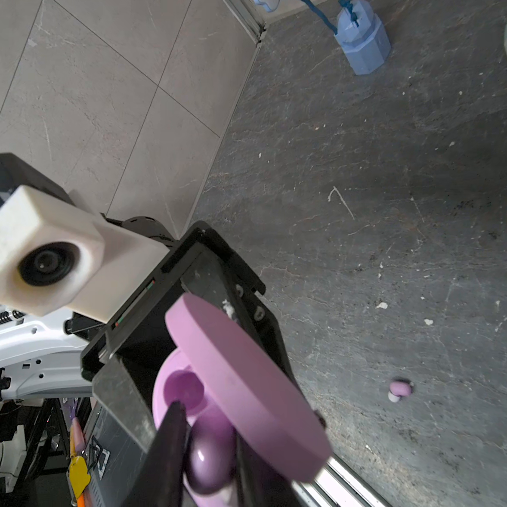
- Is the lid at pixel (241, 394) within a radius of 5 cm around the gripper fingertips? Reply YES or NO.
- YES
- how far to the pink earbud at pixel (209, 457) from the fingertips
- roughly 1.1 cm
